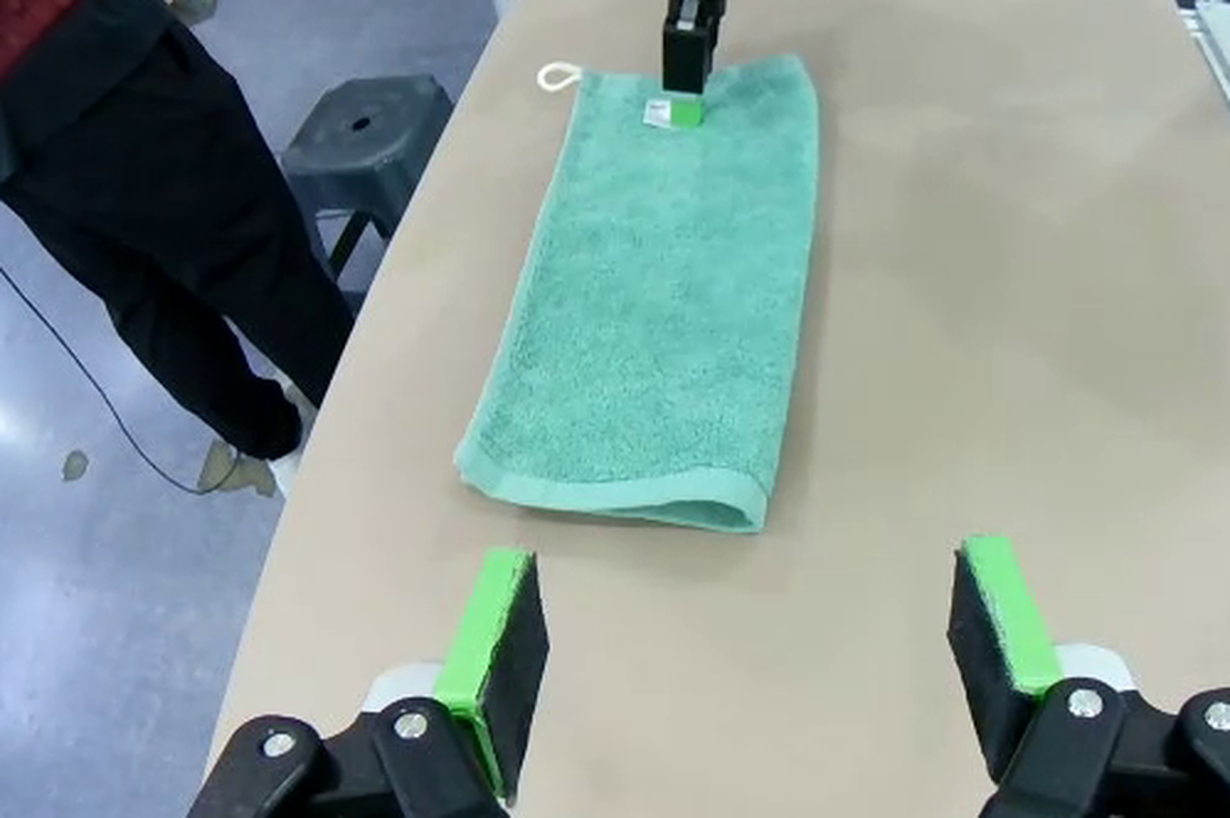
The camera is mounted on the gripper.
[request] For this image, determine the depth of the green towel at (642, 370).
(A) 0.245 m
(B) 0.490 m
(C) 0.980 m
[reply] B
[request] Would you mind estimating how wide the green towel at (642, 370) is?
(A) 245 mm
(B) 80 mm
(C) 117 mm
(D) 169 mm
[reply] D
